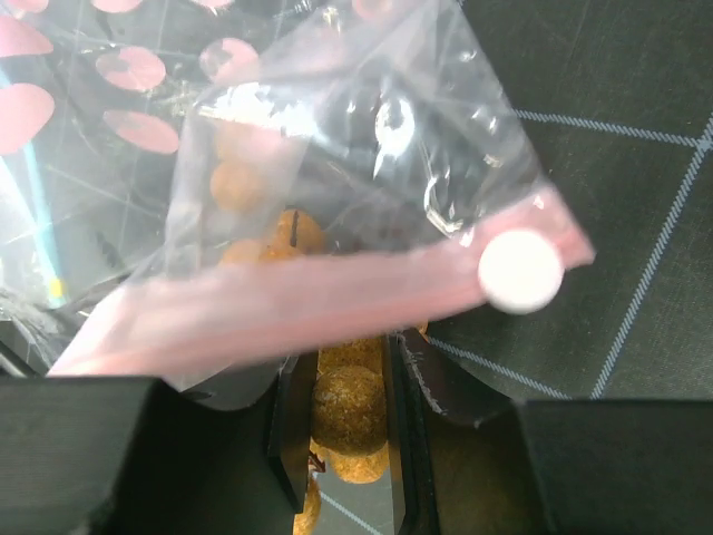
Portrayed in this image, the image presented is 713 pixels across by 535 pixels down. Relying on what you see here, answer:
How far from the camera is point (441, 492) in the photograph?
0.202 feet

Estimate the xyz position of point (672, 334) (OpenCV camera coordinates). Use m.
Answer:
(0.117, 0.025, 0.161)

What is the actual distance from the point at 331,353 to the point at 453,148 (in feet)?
0.41

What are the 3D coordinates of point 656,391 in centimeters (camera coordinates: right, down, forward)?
(11.3, 4.7, 16.4)

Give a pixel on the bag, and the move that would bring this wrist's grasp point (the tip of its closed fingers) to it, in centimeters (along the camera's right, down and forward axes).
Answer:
(335, 124), offset (-1.0, -9.6, 9.0)

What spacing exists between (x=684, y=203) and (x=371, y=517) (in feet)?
0.66

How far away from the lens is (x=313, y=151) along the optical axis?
24.6 cm

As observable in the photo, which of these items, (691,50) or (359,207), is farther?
(359,207)

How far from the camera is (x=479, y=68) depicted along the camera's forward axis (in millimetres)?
194

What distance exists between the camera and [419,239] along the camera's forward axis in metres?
0.22

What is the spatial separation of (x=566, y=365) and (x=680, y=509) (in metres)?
0.17

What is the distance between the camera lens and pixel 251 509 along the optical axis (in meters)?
0.07

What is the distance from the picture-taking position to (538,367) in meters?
0.18

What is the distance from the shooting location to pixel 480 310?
0.643 ft

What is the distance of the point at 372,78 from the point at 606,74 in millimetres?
109

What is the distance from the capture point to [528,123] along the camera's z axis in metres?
0.18

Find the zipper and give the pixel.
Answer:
[291,294]

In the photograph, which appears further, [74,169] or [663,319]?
[74,169]

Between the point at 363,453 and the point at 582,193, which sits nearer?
the point at 363,453
